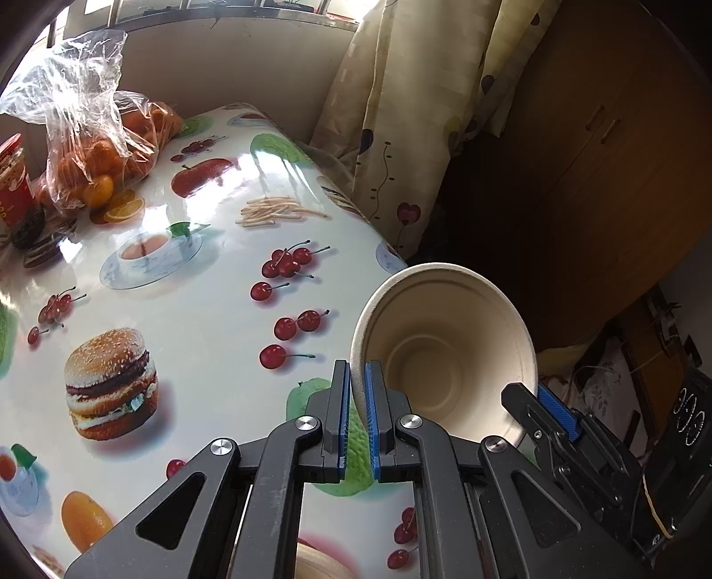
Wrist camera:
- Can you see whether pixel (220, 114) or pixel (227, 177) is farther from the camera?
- Pixel (220, 114)
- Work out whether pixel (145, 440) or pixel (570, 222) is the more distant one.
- Pixel (570, 222)
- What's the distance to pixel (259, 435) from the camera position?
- ~16.2 centimeters
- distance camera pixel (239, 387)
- ~17.5 centimeters
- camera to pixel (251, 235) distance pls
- ~24.6 centimeters
